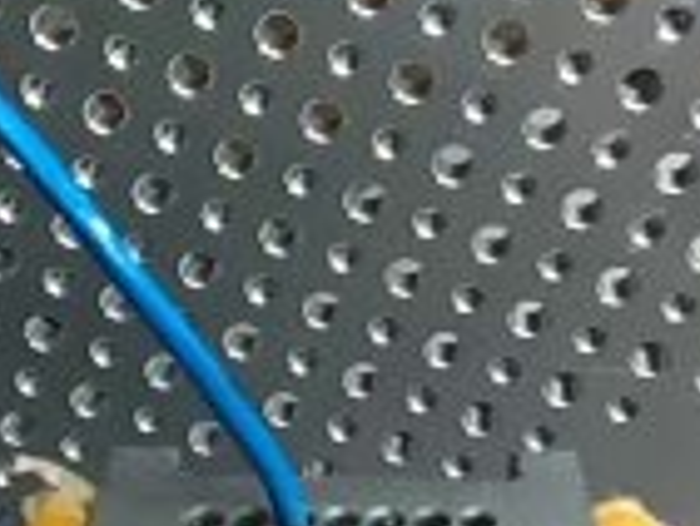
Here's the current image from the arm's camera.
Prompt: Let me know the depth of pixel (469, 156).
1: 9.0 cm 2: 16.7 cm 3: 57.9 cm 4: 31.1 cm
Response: 4

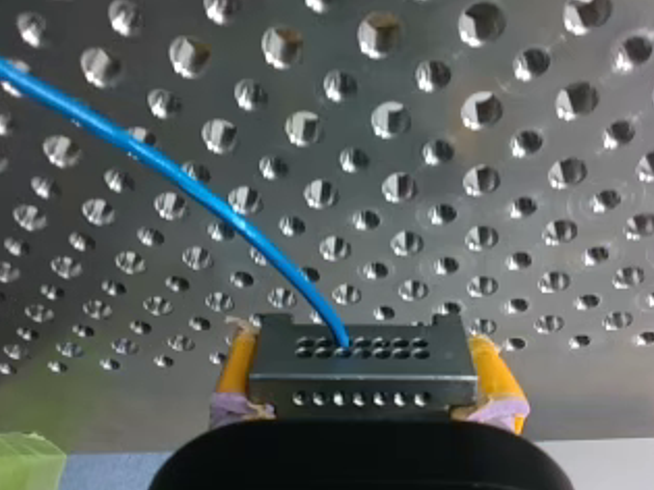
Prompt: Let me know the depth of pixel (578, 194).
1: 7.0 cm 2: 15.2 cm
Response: 2

